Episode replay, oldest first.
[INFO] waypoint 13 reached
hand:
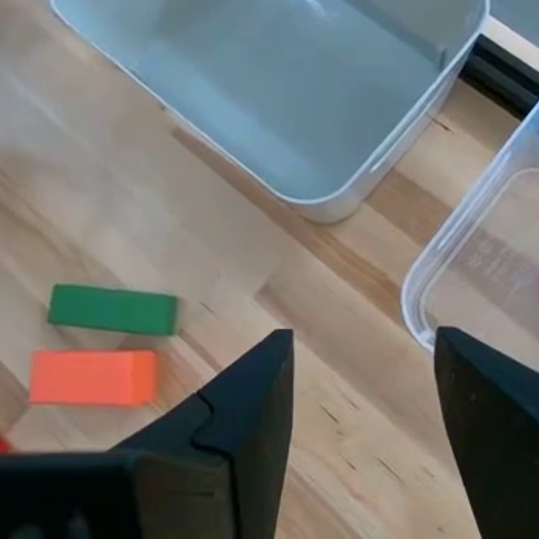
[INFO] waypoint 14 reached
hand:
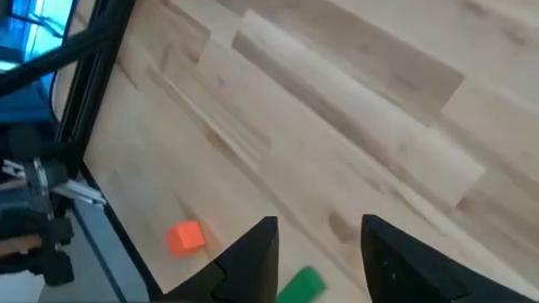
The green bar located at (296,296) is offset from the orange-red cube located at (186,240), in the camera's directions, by 4.9 inches to the right, 1.5 inches down and 2.9 inches back.
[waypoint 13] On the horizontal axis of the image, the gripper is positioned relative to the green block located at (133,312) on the right.
